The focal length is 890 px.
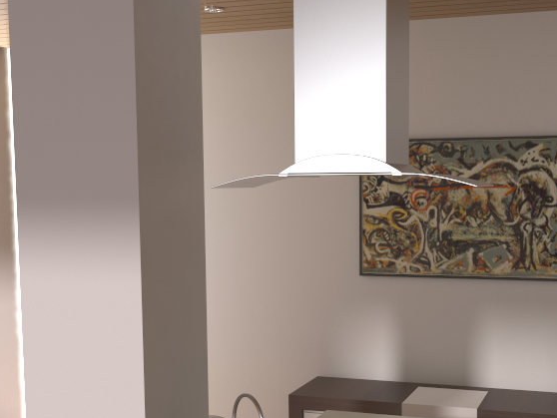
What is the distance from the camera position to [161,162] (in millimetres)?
2555

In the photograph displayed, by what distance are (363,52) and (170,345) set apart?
3.33ft

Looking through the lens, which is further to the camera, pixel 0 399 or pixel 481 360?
pixel 0 399

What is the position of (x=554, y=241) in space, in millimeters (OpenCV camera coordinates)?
(1527, 181, 4840)

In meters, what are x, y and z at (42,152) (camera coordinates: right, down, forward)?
(-0.66, -0.16, 2.55)

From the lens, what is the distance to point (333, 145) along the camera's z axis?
231cm

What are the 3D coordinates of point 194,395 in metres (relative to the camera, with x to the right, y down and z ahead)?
(-0.26, 0.58, 2.74)

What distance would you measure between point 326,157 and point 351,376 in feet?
10.6

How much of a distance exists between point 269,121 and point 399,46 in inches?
122

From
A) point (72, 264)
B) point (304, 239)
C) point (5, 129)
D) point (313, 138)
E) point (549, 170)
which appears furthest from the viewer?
point (5, 129)

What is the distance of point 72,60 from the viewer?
2499mm

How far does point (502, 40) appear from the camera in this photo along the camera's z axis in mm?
4930

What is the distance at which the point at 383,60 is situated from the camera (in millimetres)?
2253

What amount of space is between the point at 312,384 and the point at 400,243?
38.3 inches

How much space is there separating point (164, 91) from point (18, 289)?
157 inches

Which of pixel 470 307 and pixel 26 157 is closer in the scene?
pixel 26 157

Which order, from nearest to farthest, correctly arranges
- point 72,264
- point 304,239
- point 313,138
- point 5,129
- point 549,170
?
point 313,138, point 72,264, point 549,170, point 304,239, point 5,129

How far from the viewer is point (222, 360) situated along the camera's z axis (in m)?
5.62

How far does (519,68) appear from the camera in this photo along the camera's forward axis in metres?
4.90

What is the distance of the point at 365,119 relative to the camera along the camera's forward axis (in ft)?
7.46

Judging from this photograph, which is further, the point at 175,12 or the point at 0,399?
the point at 0,399

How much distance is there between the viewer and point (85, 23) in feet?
8.13

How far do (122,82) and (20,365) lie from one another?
425cm
